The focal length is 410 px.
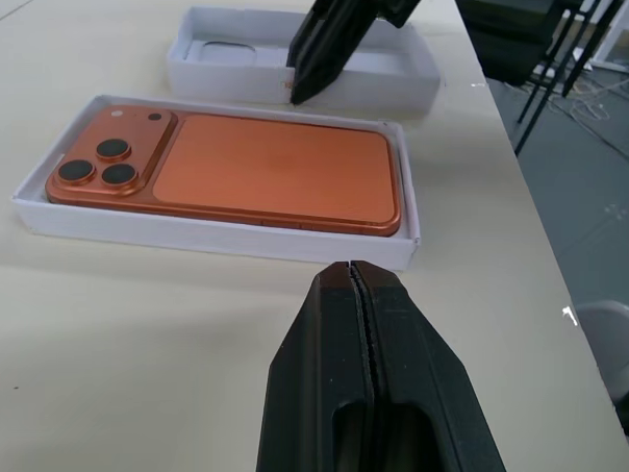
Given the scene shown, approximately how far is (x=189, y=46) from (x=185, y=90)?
0.207ft

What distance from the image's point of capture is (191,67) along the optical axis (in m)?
0.267

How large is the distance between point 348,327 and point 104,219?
150mm

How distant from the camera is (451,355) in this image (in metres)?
0.065

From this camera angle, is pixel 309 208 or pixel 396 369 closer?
pixel 396 369

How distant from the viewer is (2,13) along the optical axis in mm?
338

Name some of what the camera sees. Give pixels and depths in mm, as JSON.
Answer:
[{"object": "flat insert", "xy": [229, 54], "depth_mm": 323}]

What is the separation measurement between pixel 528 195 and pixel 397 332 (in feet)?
0.694

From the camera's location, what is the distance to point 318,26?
0.249 m

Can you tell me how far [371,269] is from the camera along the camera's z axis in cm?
8.7

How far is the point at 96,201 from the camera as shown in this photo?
178 millimetres

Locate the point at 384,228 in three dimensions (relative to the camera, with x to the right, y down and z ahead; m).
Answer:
(0.031, -0.003, 0.180)

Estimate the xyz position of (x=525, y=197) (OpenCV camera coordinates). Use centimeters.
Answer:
(12.3, -2.3, 24.0)

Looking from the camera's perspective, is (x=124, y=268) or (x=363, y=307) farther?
(x=124, y=268)

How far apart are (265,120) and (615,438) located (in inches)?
8.26

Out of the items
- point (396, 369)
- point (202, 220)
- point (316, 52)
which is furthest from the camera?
point (316, 52)

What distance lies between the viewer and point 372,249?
182 mm

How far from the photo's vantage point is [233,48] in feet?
1.084
